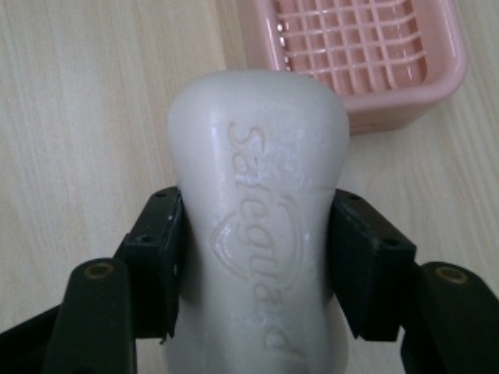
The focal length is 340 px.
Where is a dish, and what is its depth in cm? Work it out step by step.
Pixel: (387, 86)
Edges: (248, 67), (467, 67)
Span in pixels = 467 - 248 = 219 px
Real span ~ 9.0 cm
Depth = focal length * real span / span in pixels = 340 * 9.0 / 219 = 14.0 cm
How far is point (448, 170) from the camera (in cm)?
16.8
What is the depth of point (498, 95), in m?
0.175
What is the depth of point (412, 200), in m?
0.165
